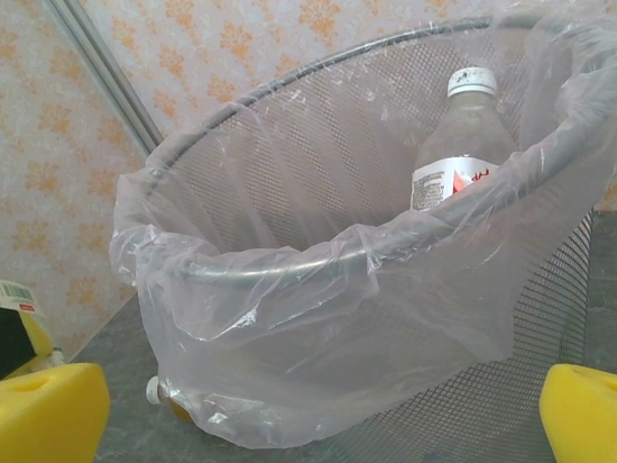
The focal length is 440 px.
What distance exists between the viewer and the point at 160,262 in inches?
6.95

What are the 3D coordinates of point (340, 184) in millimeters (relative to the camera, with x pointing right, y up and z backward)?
(29, 42, -390)

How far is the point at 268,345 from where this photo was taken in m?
0.14

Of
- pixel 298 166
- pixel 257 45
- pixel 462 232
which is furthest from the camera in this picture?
pixel 257 45

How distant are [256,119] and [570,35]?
219 millimetres

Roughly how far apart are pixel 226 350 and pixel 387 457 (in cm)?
16.3

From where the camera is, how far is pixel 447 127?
29.0 cm

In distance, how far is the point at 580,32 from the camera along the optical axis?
0.20 metres

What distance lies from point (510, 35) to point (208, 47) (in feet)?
1.58

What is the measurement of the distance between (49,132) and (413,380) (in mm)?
726

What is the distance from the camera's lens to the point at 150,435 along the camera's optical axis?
0.49m

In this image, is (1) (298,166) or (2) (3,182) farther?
(2) (3,182)

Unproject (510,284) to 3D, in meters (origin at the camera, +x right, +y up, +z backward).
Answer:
(0.073, -0.019, -0.155)

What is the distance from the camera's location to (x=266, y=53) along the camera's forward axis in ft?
1.92

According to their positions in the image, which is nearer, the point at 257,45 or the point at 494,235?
the point at 494,235

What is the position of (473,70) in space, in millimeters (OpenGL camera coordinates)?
(111, 108, -285)

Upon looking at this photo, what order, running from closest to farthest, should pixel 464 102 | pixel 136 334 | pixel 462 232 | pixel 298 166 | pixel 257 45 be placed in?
1. pixel 462 232
2. pixel 464 102
3. pixel 298 166
4. pixel 257 45
5. pixel 136 334

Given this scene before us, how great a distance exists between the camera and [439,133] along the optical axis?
0.960 feet

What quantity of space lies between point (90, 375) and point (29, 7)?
0.78 m

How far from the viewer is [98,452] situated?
19.66 inches

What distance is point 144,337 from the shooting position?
0.63m

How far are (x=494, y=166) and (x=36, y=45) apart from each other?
71.8 centimetres

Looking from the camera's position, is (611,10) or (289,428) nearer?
(289,428)
